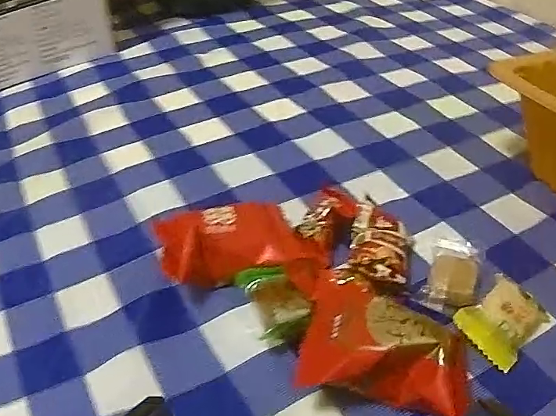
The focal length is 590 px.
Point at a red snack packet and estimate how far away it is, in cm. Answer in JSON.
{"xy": [366, 343], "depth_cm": 20.6}
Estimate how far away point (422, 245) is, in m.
0.293
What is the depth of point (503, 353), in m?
0.234
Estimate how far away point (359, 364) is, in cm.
20.4
